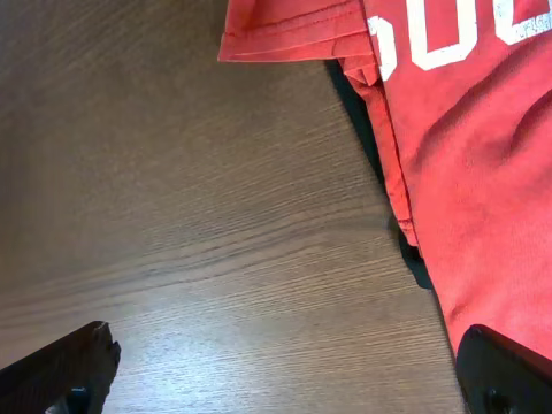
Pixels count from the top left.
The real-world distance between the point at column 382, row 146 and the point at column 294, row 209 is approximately 3in.
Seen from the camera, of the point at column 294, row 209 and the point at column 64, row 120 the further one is the point at column 64, row 120.
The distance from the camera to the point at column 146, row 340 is 13in.
